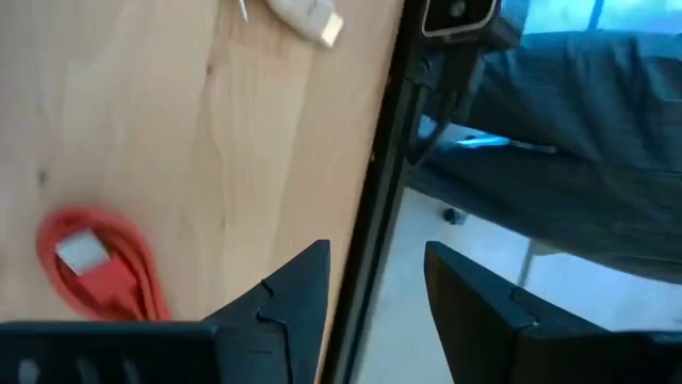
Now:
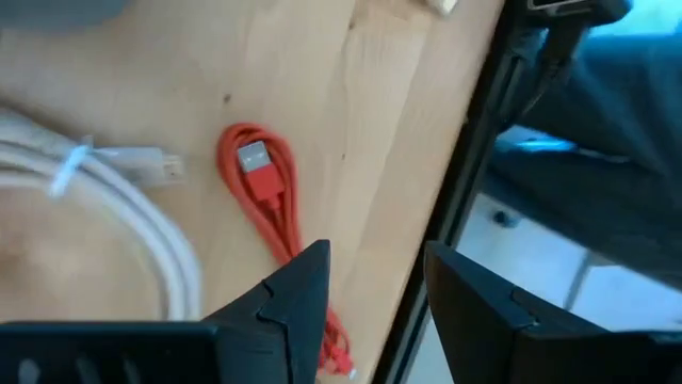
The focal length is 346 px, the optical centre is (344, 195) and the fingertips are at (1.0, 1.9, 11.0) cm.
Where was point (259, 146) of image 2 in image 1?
[88, 237]
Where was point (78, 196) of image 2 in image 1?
out of view
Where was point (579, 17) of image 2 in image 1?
[471, 45]
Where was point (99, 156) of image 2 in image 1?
out of view
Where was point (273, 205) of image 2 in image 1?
[125, 302]
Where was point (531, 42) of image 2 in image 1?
[429, 68]
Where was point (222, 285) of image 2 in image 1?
out of view
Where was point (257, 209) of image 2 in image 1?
[99, 314]
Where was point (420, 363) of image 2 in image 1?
out of view
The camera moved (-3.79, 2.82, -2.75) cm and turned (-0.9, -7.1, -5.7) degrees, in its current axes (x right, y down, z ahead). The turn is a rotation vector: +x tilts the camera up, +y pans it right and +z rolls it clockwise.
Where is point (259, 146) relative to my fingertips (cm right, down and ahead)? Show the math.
Match in image 1: (88, 237)
Lens distortion: small
Without the rotation = (88, 237) rotated by (0.9, 7.1, 5.7) degrees = (147, 207)
Parallax in x = 147 − 259 = -112 px
Pixels from centre = 147 − 344 = -197 px
Depth = (focal length × move right − pixels from centre × move ahead) / parallax = (346 × (-3.79) − (-197) × (-2.75)) / (-112) = (-1311.34 − 541.75) / (-112) = -1853.09 / (-112) = 16.5 cm
Right of the camera = (x − centre x) × depth / focal length = (259 − 344) × 16.5 / 346 = -4.1 cm
Down from the camera = (y − centre y) × depth / focal length = (146 − 195) × 16.5 / 346 = -2.3 cm
From the fingertips = (right, down, depth) − fingertips = (-4.1, -2.3, 16.5) − (1.0, 1.9, 11.0) = (-5.1, -4.2, 5.5) cm
Between the fingers? no
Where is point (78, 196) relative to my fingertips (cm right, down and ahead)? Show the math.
Match in image 1: out of view, so can't triangulate
Estimated depth ≈ 14.4 cm
Right of the camera = (x − centre x) × depth / focal length = (78 − 344) × 14.4 / 346 = -11.1 cm
Down from the camera = (y − centre y) × depth / focal length = (196 − 195) × 14.4 / 346 = 0.0 cm
From the fingertips = (right, down, depth) − fingertips = (-11.1, 0.0, 14.4) − (1.0, 1.9, 11.0) = (-12.1, -1.9, 3.4) cm
Between the fingers? no
